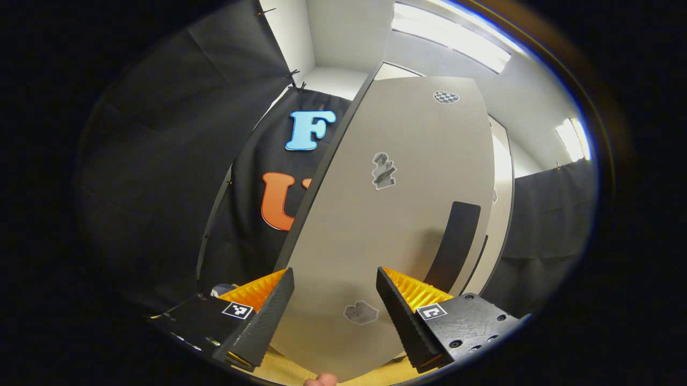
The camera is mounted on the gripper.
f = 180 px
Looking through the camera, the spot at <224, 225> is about 81.4 cm away.
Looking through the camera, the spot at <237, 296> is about 7.9 cm away.
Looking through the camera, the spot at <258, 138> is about 94.0 cm away.
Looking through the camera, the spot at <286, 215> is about 89.9 cm away.
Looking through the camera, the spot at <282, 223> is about 88.6 cm away.
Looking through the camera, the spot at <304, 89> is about 110.3 cm away.
